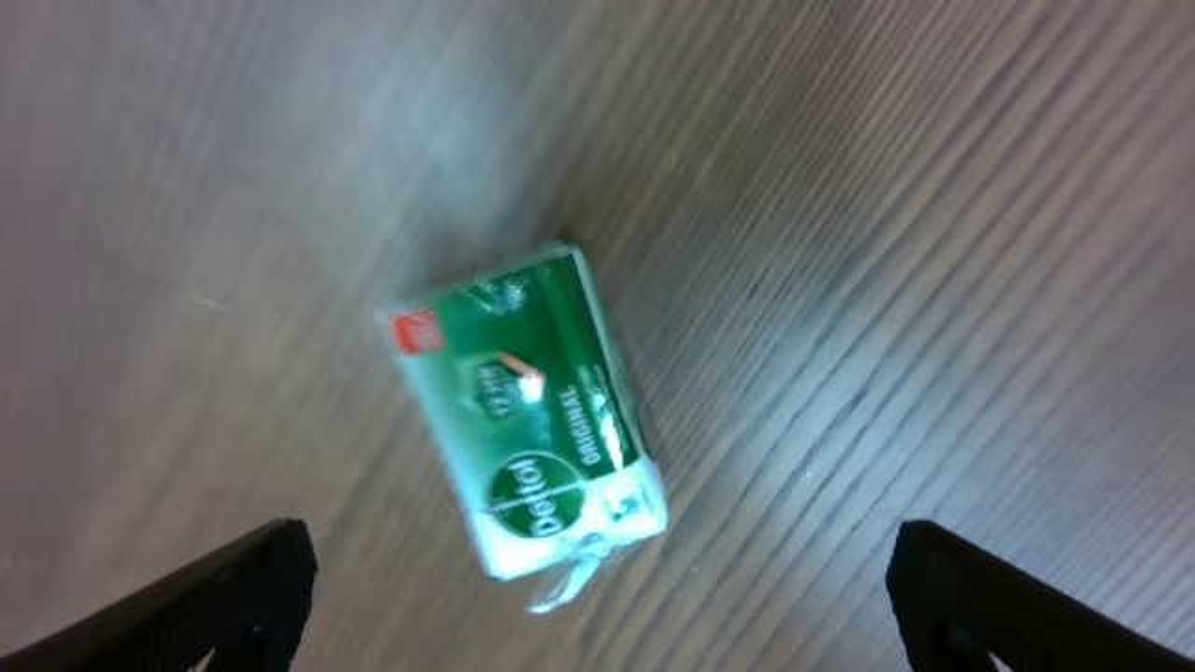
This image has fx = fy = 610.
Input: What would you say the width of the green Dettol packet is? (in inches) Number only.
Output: 2.2
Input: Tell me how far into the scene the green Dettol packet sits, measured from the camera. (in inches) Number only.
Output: 6.5
